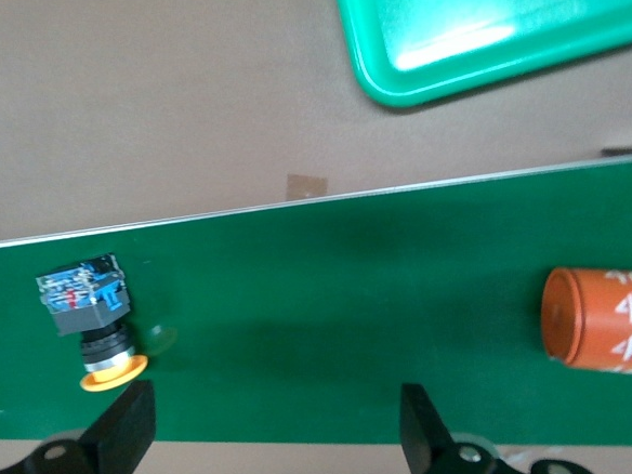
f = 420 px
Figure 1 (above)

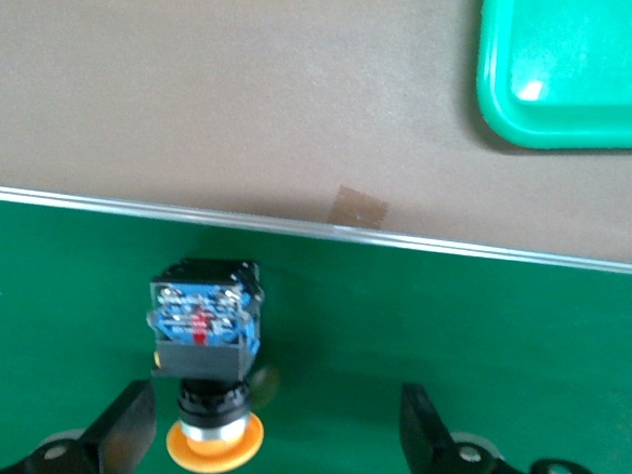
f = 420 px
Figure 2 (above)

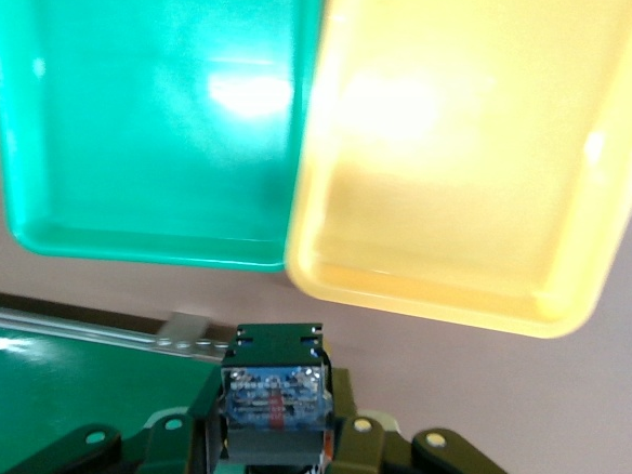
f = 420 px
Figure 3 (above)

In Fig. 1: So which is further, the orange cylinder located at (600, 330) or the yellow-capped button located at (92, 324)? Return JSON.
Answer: {"result": "yellow-capped button"}
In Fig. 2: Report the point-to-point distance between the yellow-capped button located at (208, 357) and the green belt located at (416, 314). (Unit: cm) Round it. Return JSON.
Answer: {"result_cm": 8}
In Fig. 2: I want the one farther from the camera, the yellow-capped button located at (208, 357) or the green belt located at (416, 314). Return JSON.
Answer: {"result": "green belt"}
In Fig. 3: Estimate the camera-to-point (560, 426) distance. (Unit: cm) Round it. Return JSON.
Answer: {"result_cm": 42}
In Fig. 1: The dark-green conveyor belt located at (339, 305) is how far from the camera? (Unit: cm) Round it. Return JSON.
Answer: {"result_cm": 24}
